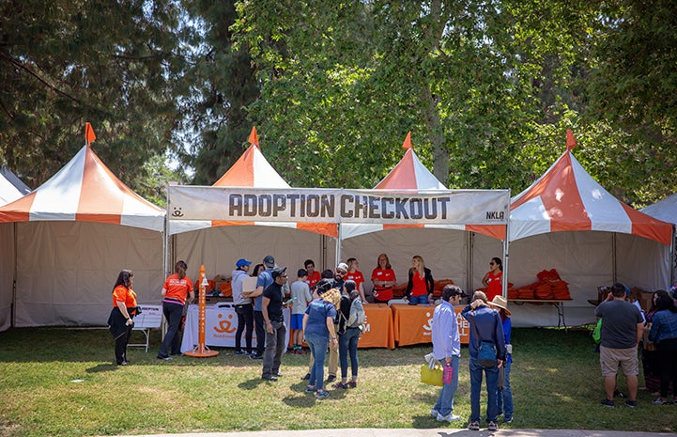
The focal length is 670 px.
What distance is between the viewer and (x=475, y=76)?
17672 mm

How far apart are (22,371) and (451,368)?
6.23 metres

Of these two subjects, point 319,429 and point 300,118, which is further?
point 300,118

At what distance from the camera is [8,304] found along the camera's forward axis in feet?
45.9

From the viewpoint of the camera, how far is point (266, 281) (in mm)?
9656

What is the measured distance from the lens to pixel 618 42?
494 inches

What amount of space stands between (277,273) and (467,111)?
10467mm

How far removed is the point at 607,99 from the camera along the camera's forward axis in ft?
42.3

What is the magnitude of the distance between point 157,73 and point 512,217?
1370cm

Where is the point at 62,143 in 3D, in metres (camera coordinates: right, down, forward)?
(-8.11, -2.21, 19.77)

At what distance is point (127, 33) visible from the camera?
1944cm

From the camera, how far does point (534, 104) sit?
1956 cm

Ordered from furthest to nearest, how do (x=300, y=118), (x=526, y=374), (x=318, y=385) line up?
(x=300, y=118), (x=526, y=374), (x=318, y=385)

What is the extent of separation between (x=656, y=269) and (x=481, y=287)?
3.58 m

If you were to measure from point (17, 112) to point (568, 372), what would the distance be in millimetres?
14497

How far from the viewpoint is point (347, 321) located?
8875 millimetres

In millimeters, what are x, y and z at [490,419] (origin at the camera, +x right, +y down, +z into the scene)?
(1639, 2165, 7250)

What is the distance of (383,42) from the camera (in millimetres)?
18062

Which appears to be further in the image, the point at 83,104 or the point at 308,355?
the point at 83,104

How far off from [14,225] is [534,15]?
1396 cm

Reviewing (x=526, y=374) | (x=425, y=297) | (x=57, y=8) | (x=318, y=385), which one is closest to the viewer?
(x=318, y=385)

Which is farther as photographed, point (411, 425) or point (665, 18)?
point (665, 18)

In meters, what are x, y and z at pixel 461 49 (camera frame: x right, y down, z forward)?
(3.26, -4.48, 17.84)
